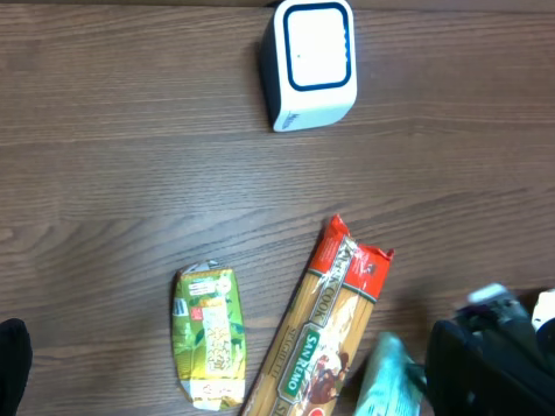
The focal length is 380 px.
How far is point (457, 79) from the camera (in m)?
0.508
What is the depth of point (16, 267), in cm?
38.3
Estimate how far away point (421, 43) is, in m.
0.506
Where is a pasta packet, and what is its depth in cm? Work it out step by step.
Position in the image: (210, 351)
Opposite edges: (173, 335), (244, 335)
Span in the image = 244 - 173 = 71 px
Actual span ~ 7.2 cm
Depth = focal length * actual span / span in the image = 380 * 7.2 / 71 = 38.5 cm
